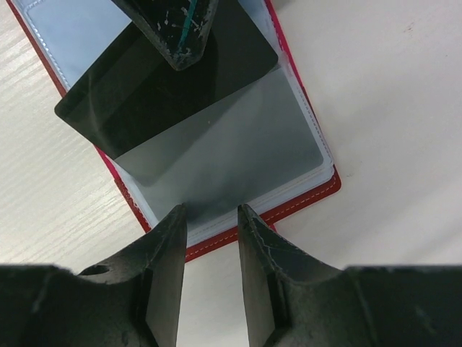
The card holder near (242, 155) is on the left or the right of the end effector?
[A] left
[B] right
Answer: [B] right
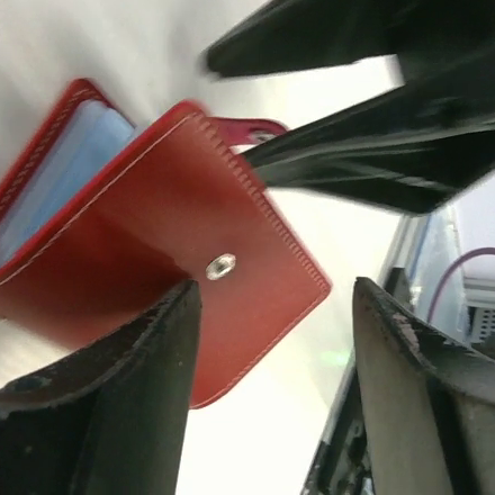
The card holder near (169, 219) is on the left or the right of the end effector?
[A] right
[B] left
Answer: [B] left
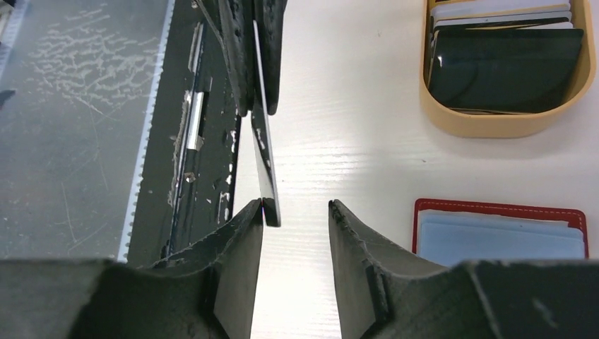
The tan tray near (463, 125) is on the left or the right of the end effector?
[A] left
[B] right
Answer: [B] right
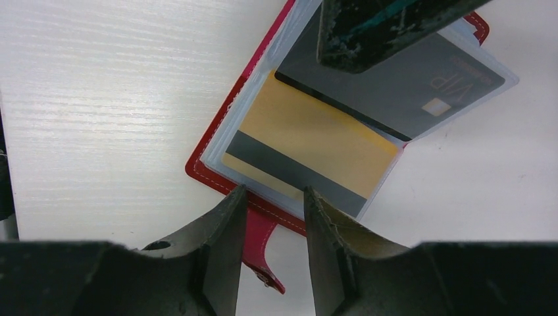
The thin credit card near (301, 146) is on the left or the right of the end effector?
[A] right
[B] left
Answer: [A] right
